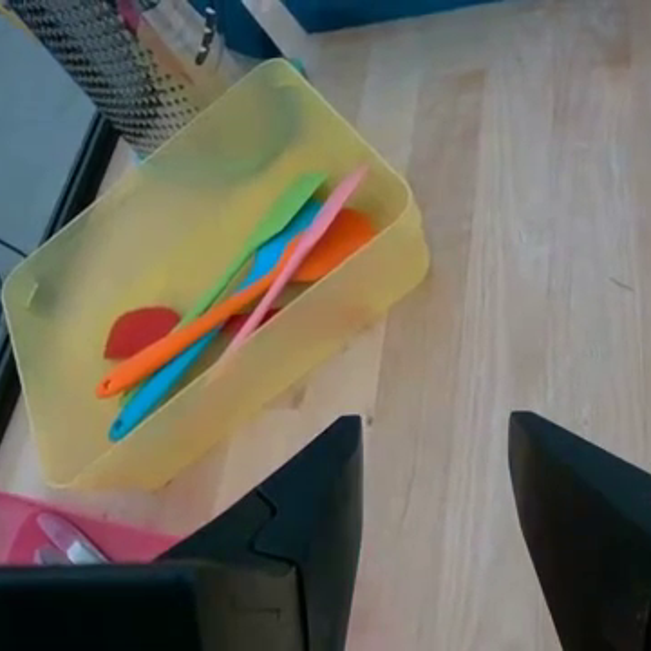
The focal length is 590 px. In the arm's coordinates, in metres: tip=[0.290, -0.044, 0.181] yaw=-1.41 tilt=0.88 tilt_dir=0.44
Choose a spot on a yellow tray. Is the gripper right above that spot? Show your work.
Yellow tray: at (147, 246)
Where the gripper would land: (532, 555)
Gap right in the image ≈ -0.252 m
Gap up in the image ≈ 0.226 m
Image right, in the arm's axes = (cos(yaw), sin(yaw)) = (cos(-1.41), sin(-1.41)) = (0.160, -0.987)
Image up, in the arm's axes = (-sin(yaw), cos(yaw)) = (0.987, 0.160)
Move = gap right · image right + gap up · image up = -0.252 · (0.160, -0.987) + 0.226 · (0.987, 0.160) = (0.183, 0.285) m
New position = tip + move = (0.290, -0.044) + (0.183, 0.285) = (0.473, 0.241) m
Length of the move = √(0.183² + 0.285²) = 0.339 m
Lined up (within 0.02 m)? 0.339 ≥ 0.02, so no
